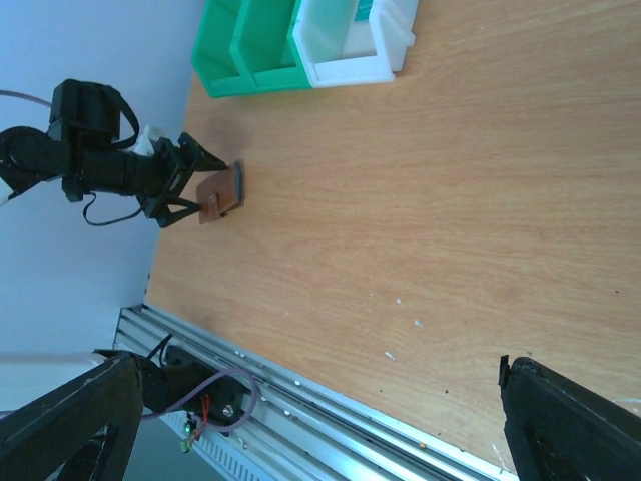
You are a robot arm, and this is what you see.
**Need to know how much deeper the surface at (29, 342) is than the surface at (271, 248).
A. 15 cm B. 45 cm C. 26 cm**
A

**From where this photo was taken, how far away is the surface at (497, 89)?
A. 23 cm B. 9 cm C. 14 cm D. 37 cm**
D

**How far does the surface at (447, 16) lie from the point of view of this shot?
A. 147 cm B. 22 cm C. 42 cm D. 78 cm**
C

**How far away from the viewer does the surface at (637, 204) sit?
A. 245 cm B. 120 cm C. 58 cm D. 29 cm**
D

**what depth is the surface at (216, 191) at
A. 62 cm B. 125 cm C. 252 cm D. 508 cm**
A

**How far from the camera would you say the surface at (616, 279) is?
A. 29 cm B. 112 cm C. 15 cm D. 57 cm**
A

